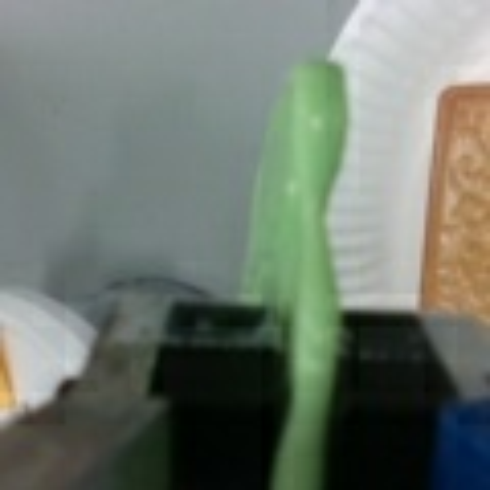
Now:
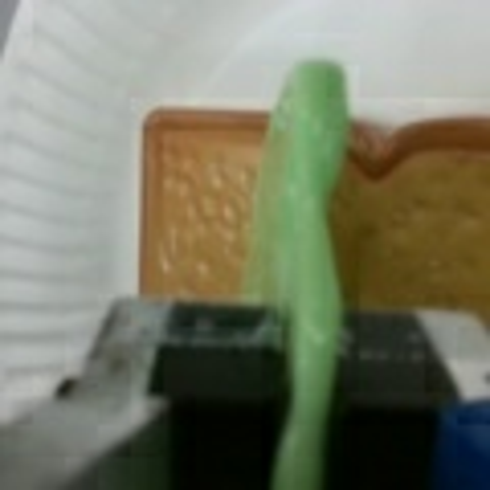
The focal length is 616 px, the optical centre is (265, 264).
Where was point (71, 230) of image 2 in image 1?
[362, 177]
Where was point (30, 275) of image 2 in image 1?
[331, 209]
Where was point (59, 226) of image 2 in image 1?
[353, 174]
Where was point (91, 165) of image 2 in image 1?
[381, 131]
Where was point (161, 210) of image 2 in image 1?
[449, 151]
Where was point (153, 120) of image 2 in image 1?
[448, 93]
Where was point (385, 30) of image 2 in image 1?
out of view
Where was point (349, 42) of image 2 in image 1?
out of view
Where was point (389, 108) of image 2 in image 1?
out of view
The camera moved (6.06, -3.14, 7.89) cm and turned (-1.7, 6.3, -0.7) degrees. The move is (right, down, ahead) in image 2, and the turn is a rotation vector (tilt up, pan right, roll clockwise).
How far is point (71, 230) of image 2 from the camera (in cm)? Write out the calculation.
Same point in image 1: (362, 177)
Lens distortion: small
Corrected for the turn = (362, 177) rotated by (1.7, -6.3, 0.7) degrees = (295, 160)
Shift in x = 295 − 71 = 224 px
Pixels from centre = 295 − 265 = 30 px
Depth = (focal length × move right − pixels from centre × move ahead) ÷ shift = (616 × 6.06 − 30 × 7.89) ÷ 224 = (3732.96 − 236.7) ÷ 224 = 3496.26 ÷ 224 = 15.6 cm
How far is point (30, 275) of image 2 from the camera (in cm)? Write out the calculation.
Same point in image 1: (331, 209)
Lens distortion: small
Corrected for the turn = (331, 209) rotated by (1.7, -6.3, 0.7) degrees = (264, 191)
Shift in x = 264 − 30 = 234 px
Pixels from centre = 264 − 265 = -1 px
Depth = (focal length × move right − pixels from centre × move ahead) ÷ shift = (616 × 6.06 − (-1) × 7.89) ÷ 234 = (3732.96 − (-7.89)) ÷ 234 = 3740.85 ÷ 234 = 16.0 cm
